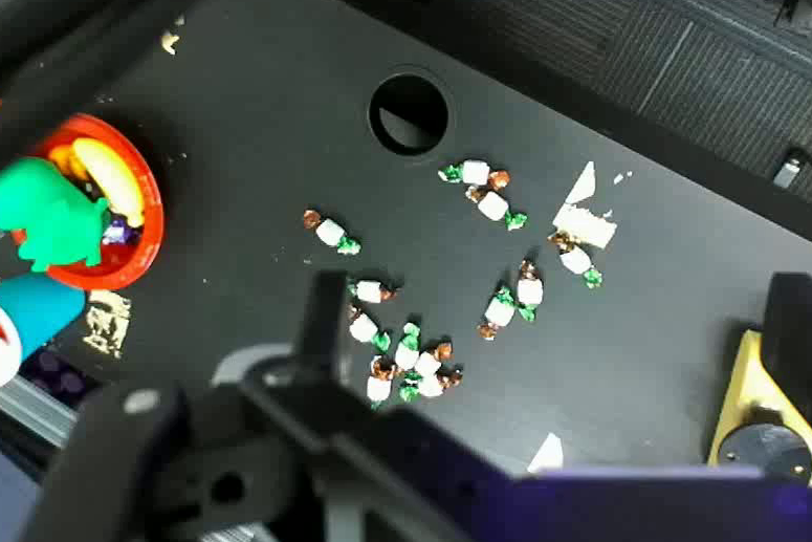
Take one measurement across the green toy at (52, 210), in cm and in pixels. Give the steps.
True span ~ 7.8 cm
Edge pixels: (22, 258), (71, 182)
Span in the image = sqrt((71 - 22)**2 + (258 - 182)**2) = 90 px
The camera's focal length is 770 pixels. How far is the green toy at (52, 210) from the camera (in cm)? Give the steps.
Depth = focal length * true span / span in the image = 770 * 7.8 / 90 = 66.7 cm
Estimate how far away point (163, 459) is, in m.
0.099
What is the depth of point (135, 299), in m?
0.805
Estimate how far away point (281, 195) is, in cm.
73.1
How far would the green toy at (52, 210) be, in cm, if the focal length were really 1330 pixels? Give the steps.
Depth = focal length * true span / span in the image = 1330 * 7.8 / 90 = 115.3 cm
